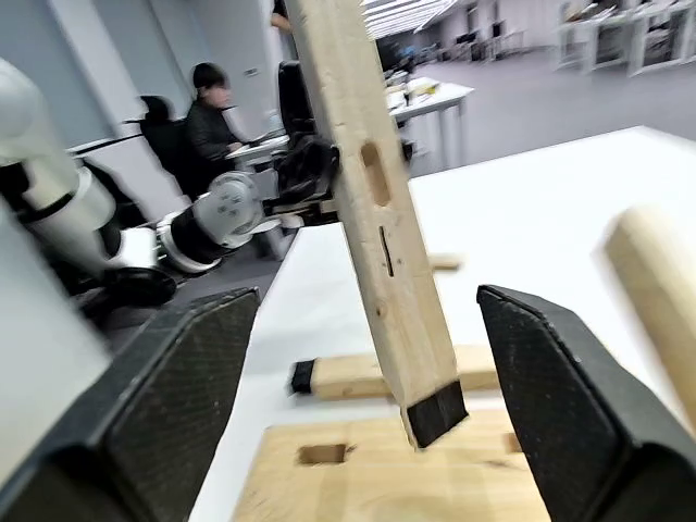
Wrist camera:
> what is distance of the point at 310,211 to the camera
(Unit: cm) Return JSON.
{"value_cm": 24.8}
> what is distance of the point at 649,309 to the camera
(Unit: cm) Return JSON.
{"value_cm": 11.4}
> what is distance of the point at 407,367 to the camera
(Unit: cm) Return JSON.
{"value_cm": 16.4}
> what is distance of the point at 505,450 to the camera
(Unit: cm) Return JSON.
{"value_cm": 20.7}
